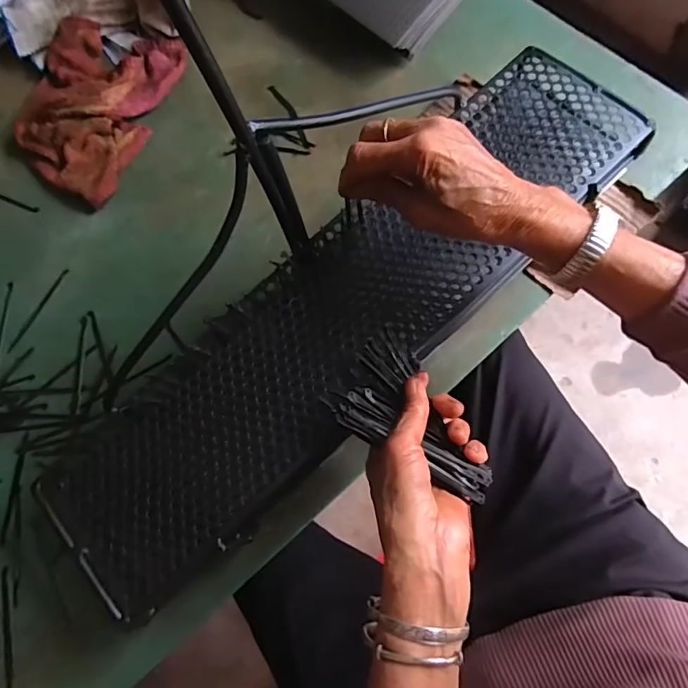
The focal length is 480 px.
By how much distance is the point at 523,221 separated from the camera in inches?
12.36

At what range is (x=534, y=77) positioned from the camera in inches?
17.82

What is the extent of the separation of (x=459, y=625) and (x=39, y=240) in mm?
572

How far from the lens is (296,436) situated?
381 millimetres

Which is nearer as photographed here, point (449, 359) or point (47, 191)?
point (449, 359)

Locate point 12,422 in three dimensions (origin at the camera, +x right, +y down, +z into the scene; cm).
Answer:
(-34.5, 8.2, 49.6)

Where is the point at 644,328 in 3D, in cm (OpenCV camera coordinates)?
(20.3, -1.1, 32.2)

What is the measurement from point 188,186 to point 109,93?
166mm

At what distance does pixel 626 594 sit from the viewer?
410 mm

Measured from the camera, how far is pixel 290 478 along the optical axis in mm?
376

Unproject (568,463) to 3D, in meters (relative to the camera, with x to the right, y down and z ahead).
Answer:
(0.228, 0.122, 0.485)

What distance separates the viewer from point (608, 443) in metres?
1.014

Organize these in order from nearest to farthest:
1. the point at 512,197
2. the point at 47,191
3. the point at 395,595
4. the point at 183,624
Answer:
the point at 395,595 → the point at 512,197 → the point at 183,624 → the point at 47,191

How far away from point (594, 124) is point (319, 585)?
52.2cm

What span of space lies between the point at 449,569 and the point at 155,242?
441 millimetres

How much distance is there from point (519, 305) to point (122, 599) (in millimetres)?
429

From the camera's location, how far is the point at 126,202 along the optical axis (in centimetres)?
55.1

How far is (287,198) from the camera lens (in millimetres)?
366

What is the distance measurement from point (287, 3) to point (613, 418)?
3.150 feet

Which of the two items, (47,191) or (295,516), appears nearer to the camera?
(295,516)

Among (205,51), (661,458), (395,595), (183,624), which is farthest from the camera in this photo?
(661,458)

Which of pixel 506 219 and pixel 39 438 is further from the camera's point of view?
pixel 39 438

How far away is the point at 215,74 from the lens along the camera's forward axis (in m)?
0.251
